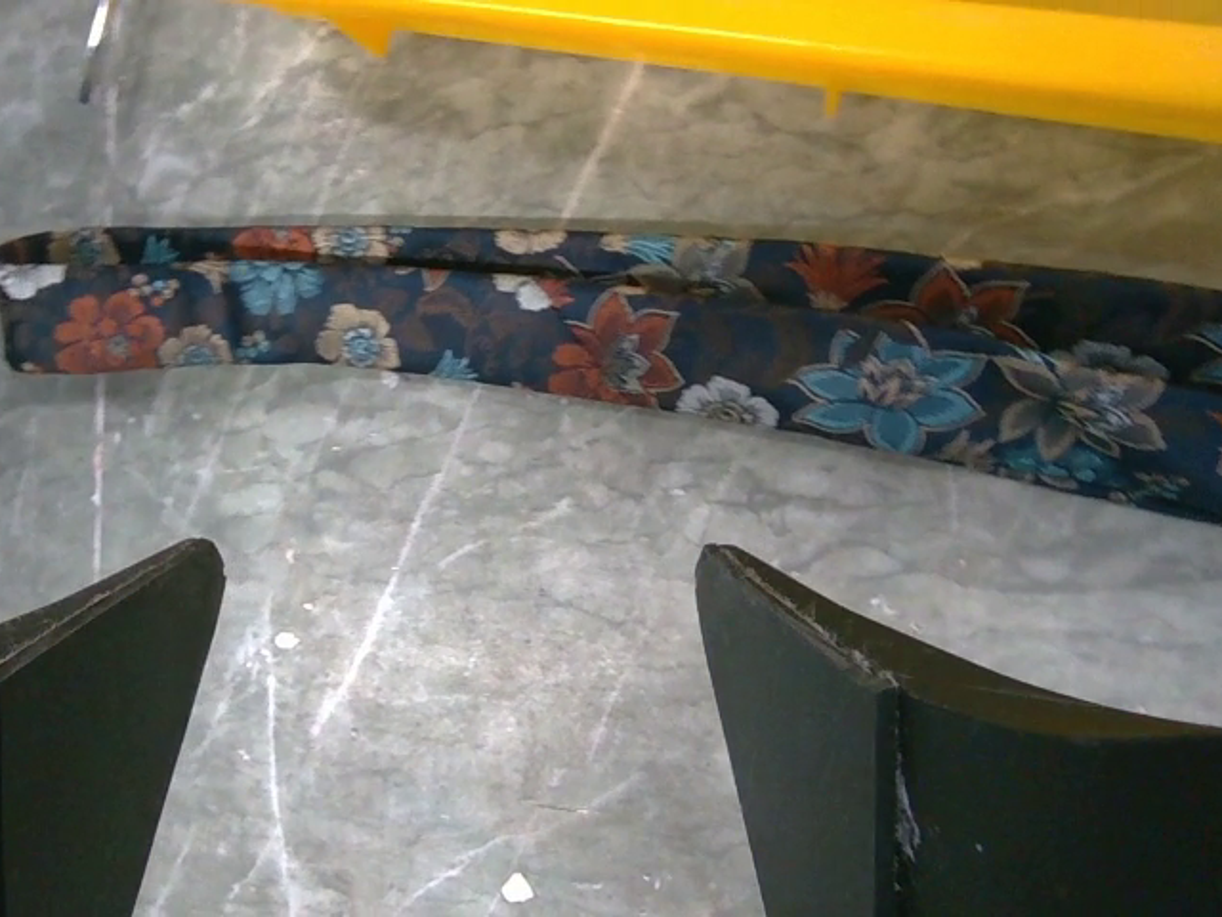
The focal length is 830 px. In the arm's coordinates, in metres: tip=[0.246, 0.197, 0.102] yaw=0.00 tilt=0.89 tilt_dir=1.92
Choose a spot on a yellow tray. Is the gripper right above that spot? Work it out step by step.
Yellow tray: pixel (1169, 67)
Where the gripper would land: (599, 505)
Error right in the picture ≈ 0.111 m
Error up in the picture ≈ 0.082 m
Picture right, in the arm's axes = (cos(yaw), sin(yaw)) = (cos(0.00), sin(0.00)) = (1.000, 0.000)
Picture up, in the arm's axes = (-sin(yaw), cos(yaw)) = (0.000, 1.000)
Move = error right × picture right + error up × picture up = 0.111 × (1.000, 0.000) + 0.082 × (0.000, 1.000) = (0.111, 0.082) m
Goal = tip + move = (0.246, 0.197) + (0.111, 0.082) = (0.357, 0.279) m
Distance to move = √(0.111² + 0.082²) = 0.138 m
Lined up (within 0.02 m)? 0.138 ≥ 0.02, so no
